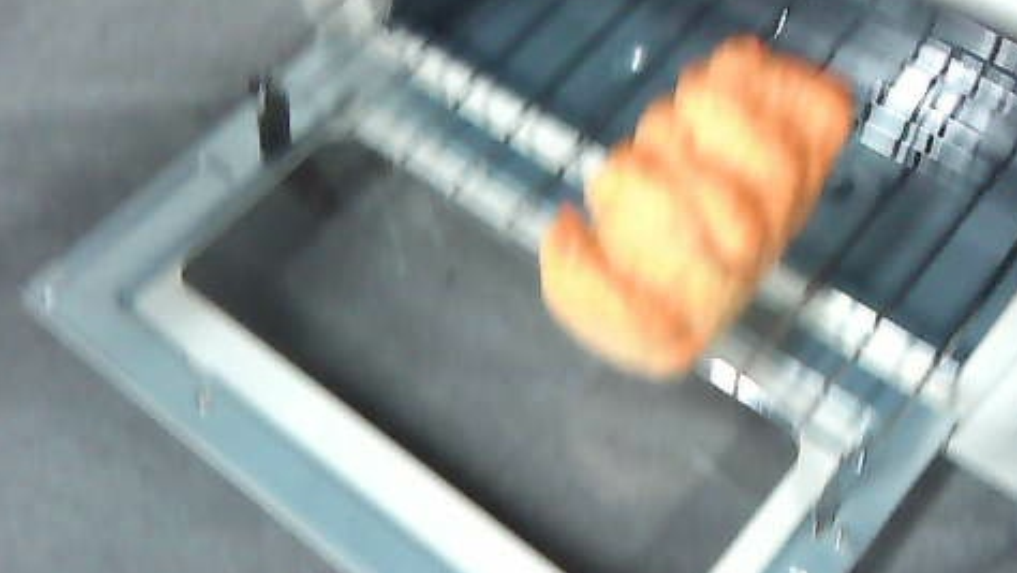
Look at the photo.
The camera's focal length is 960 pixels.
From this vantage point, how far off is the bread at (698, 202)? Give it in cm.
26.0 cm.
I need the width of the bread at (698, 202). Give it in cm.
5.3 cm.
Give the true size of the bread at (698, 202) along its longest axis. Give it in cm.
10.3 cm.
